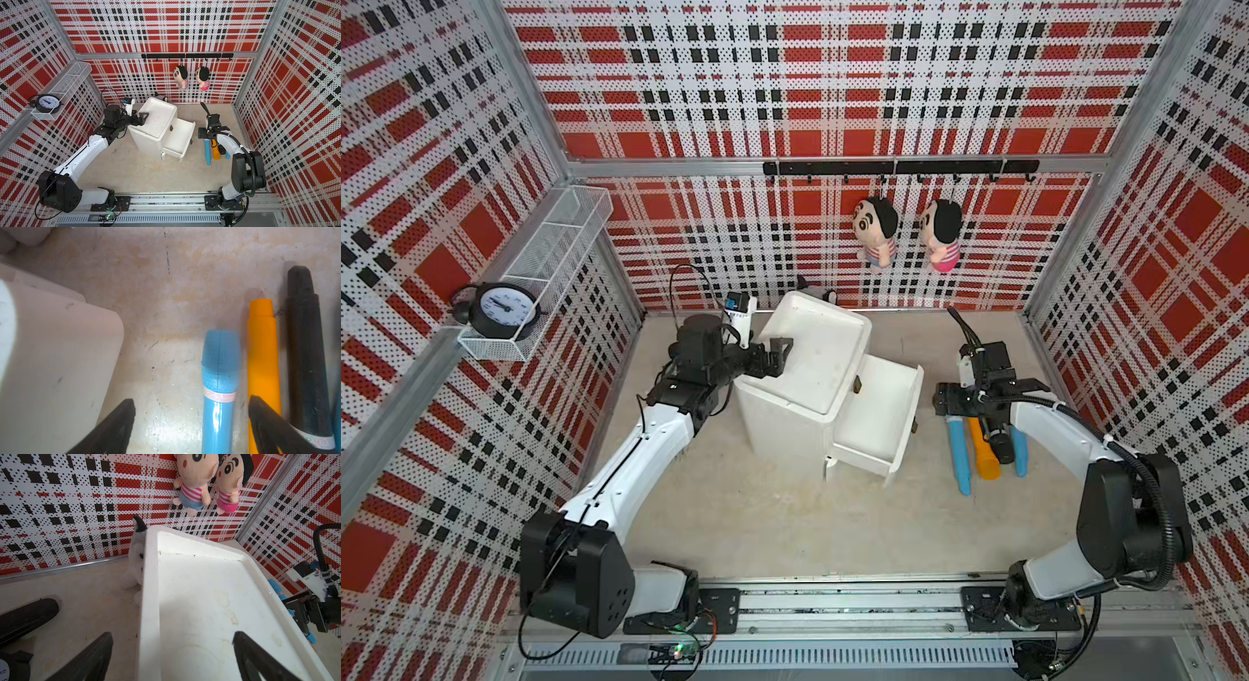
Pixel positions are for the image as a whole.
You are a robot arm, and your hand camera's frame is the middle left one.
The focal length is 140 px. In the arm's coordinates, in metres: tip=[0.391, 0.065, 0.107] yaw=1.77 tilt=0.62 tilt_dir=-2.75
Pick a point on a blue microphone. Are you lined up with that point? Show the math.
Blue microphone: pixel (219, 380)
Where the gripper would land, going straight down: (199, 383)
Offset right in the picture ≈ 0.024 m
Offset up in the picture ≈ 0.011 m
Picture right, in the arm's axes = (cos(yaw), sin(yaw)) = (cos(1.77), sin(1.77)) = (-0.198, 0.980)
Picture up, in the arm's axes = (-sin(yaw), cos(yaw)) = (-0.980, -0.198)
Move = offset right × picture right + offset up × picture up = 0.024 × (-0.198, 0.980) + 0.011 × (-0.980, -0.198) = (-0.016, 0.021) m
Target = tip + move = (0.391, 0.065) + (-0.016, 0.021) = (0.375, 0.086) m
Distance to move = √((-0.016)² + 0.021²) = 0.026 m
Lined up (within 0.02 m)? 0.026 ≥ 0.02, so no
